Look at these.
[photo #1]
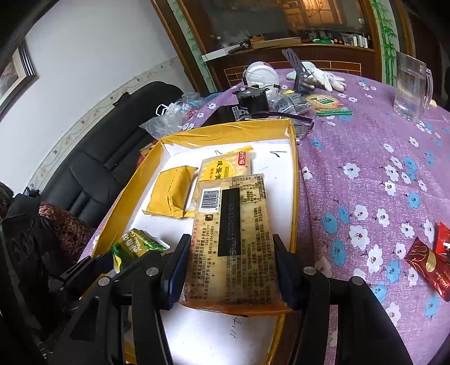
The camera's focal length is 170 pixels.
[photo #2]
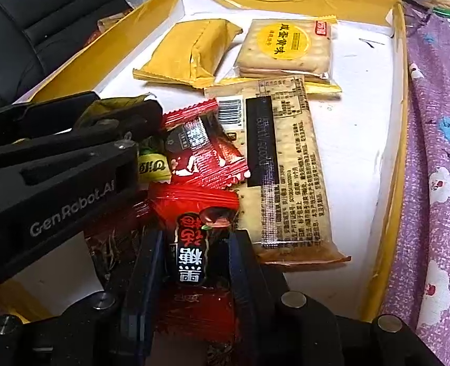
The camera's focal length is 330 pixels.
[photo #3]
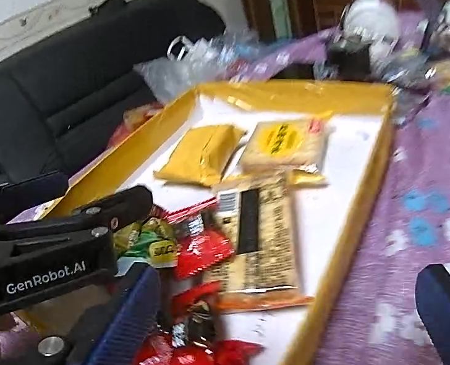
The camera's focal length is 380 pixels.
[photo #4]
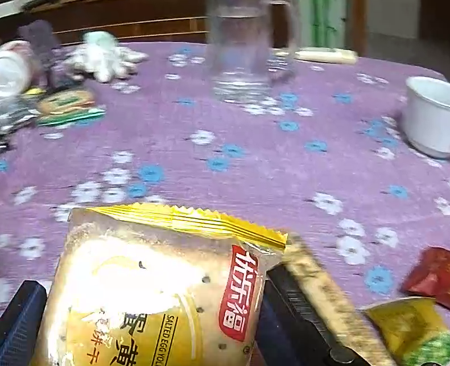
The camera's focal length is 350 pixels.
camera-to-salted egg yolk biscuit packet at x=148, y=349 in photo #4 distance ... 9 cm.
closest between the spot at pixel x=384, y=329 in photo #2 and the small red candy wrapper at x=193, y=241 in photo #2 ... The spot at pixel x=384, y=329 in photo #2.
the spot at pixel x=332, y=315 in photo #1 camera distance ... 10 cm.
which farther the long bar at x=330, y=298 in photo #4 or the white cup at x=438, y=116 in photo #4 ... The white cup.
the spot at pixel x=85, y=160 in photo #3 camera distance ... 113 cm.
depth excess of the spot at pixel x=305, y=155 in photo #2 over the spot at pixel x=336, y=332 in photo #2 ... 8 cm.
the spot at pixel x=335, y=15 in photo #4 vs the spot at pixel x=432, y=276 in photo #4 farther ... The spot at pixel x=335, y=15 in photo #4.
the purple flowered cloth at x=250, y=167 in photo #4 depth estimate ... 32 cm.
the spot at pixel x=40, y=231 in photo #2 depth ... 7 cm.
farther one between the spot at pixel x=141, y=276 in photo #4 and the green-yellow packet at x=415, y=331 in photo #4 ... The green-yellow packet at x=415, y=331 in photo #4.
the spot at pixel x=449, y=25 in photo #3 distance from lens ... 47 cm.
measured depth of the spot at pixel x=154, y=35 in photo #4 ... 114 cm.
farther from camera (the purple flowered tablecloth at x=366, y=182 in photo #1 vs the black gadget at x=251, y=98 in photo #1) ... The black gadget.
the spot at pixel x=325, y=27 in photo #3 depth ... 142 cm.
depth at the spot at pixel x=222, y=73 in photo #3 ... 123 cm.
